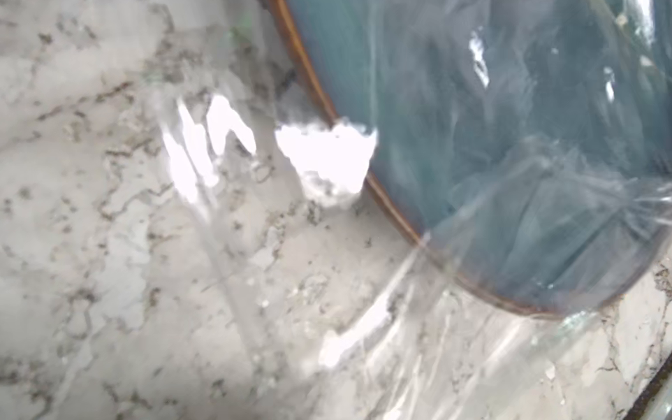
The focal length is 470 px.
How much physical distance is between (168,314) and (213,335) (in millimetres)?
11

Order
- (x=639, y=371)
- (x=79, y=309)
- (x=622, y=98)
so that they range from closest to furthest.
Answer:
(x=79, y=309), (x=622, y=98), (x=639, y=371)

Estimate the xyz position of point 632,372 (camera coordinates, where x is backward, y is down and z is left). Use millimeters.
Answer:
(-212, 72, -140)

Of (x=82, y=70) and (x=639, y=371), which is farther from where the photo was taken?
(x=639, y=371)

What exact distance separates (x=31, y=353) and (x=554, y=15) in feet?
0.542

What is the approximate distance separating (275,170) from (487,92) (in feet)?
0.206

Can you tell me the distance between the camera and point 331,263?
0.119 meters

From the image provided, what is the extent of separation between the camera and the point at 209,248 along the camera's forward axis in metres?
0.105

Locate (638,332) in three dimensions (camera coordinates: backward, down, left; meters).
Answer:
(-0.218, 0.056, -0.147)

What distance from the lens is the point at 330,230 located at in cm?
12.0

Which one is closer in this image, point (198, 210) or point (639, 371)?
point (198, 210)

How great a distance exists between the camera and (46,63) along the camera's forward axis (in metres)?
0.091

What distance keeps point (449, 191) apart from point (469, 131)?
0.016 meters

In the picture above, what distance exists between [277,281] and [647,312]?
204mm

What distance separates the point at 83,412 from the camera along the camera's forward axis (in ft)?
0.300

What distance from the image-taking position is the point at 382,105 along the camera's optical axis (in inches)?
4.51

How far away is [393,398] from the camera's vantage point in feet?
0.417

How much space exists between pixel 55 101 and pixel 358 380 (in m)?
0.090

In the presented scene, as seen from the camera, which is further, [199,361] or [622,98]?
[622,98]

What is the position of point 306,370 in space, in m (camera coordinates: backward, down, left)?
(-0.116, 0.037, 0.007)

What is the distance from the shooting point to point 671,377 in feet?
0.761

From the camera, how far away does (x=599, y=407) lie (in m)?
0.194

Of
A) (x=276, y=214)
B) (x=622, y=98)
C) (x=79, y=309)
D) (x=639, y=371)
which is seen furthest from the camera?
(x=639, y=371)
